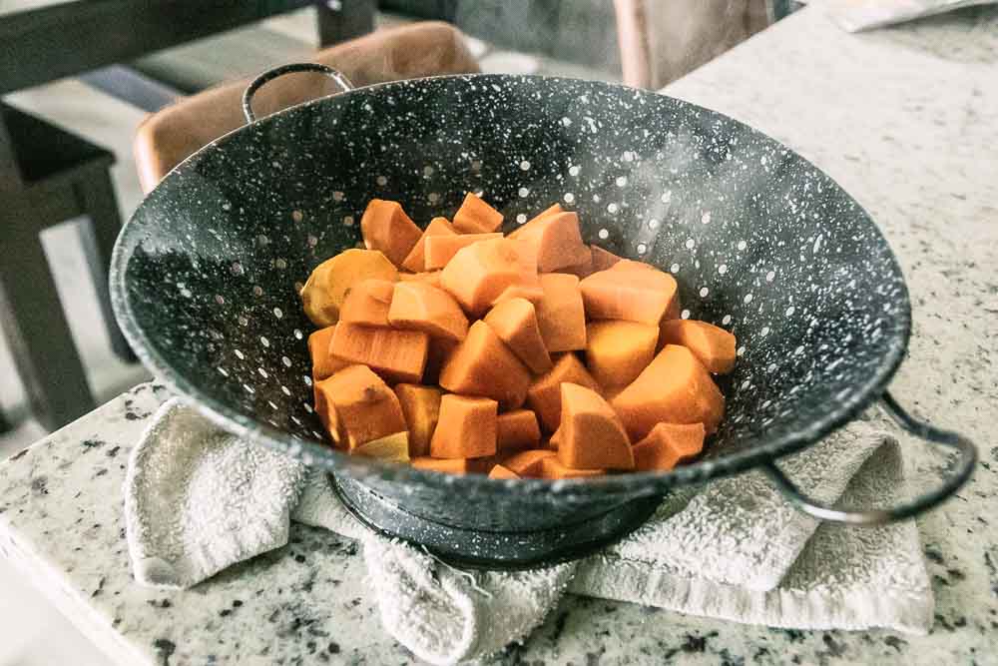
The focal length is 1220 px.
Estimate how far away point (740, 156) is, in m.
0.507
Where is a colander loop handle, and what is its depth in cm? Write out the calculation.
Location: (904, 507)
Edges: (794, 505), (976, 449)
Span in pixels = √((976 - 794)² + (505 - 449)²) = 190 px
Real span ≈ 5.9 cm
Depth = focal length · real span / span in pixels = 1220 · 5.9 / 190 = 37.9 cm
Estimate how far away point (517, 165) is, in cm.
55.5
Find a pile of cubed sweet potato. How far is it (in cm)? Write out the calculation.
Location: (508, 349)
Edges: (304, 311), (715, 385)
Span in pixels = √((715 - 304)² + (385 - 311)²) = 418 px
Real span ≈ 15.7 cm
Depth = focal length · real span / span in pixels = 1220 · 15.7 / 418 = 45.8 cm
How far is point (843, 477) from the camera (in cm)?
46.8
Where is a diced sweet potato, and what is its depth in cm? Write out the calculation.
Location: (670, 394)
Edges: (614, 408), (714, 383)
Span in pixels = √((714 - 614)² + (408 - 383)²) = 103 px
Real span ≈ 3.8 cm
Depth = focal length · real span / span in pixels = 1220 · 3.8 / 103 = 45.0 cm
